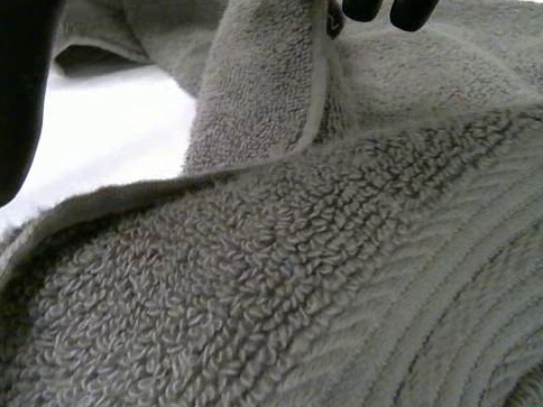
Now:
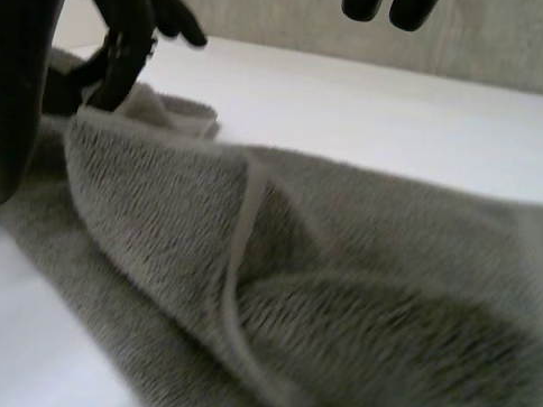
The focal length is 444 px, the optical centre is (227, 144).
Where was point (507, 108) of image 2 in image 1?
out of view
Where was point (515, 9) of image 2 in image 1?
out of view
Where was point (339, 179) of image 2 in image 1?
[510, 17]
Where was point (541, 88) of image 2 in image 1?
out of view
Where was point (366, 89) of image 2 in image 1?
out of view
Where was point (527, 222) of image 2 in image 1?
out of view
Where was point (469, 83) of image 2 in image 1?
out of view
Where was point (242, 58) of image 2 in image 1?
out of view
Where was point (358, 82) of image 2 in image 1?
out of view
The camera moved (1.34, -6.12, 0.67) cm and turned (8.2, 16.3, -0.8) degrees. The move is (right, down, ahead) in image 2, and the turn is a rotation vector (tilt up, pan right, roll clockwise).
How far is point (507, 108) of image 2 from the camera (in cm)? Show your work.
Same point in image 1: out of view, so can't triangulate
Estimated depth ≈ 54.6 cm
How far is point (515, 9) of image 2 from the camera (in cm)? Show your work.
Same point in image 1: out of view, so can't triangulate
Estimated depth ≈ 59.5 cm
